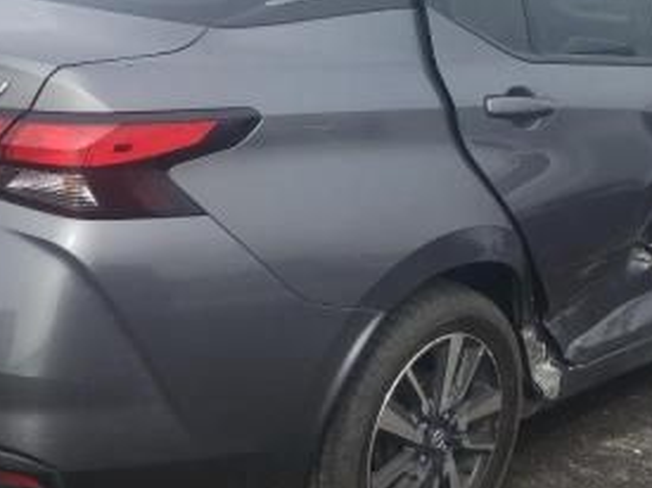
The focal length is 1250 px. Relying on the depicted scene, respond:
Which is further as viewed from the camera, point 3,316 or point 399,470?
point 399,470

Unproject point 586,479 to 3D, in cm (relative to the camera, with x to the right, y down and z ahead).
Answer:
(70, 63, 339)

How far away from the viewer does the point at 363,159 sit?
2486 mm

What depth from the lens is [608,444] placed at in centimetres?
362

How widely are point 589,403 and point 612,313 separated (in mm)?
661

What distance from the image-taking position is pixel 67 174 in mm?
2125

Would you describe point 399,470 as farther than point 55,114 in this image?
Yes

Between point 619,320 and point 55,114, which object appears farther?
point 619,320

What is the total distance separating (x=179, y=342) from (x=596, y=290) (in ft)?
4.50

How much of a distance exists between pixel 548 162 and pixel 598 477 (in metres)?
0.97

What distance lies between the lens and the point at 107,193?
84.4 inches

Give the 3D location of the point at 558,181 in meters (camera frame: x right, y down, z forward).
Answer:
(0.55, -0.15, 2.96)

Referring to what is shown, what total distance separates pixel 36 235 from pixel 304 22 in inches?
29.4

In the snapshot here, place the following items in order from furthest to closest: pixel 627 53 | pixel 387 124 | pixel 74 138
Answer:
1. pixel 627 53
2. pixel 387 124
3. pixel 74 138

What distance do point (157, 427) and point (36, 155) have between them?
21.3 inches

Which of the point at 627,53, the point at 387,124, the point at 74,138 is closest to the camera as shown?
the point at 74,138

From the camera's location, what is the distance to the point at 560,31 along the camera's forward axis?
3.12m

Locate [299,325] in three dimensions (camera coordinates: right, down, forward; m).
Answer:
(-0.05, 0.16, 2.39)

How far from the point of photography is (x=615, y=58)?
3272mm

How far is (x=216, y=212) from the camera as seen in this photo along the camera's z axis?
7.37ft

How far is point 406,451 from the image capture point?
275cm

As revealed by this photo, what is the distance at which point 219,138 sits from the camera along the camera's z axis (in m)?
2.26

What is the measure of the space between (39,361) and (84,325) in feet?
0.32
